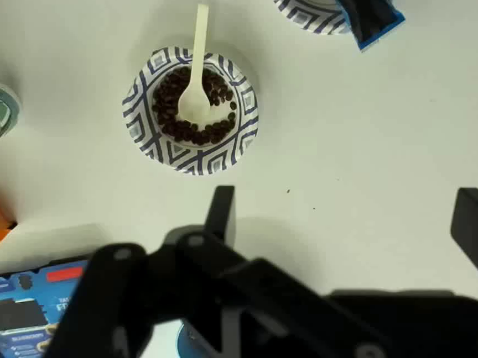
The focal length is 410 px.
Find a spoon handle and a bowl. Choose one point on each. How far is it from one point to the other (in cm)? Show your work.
Spoon handle: pixel (203, 10), depth ≈ 38.5 cm
Bowl: pixel (193, 159), depth ≈ 48.7 cm
Difference across the image ≈ 14.4 cm
Depth difference = 48.7 − 38.5 = 10.2 cm
Straight-line distance = √(difference across the image² + depth difference²) = √(14.4² + 10.2²) = 17.6 cm
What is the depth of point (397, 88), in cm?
46.4
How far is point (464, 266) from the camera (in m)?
0.587
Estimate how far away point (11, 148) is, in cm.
50.9
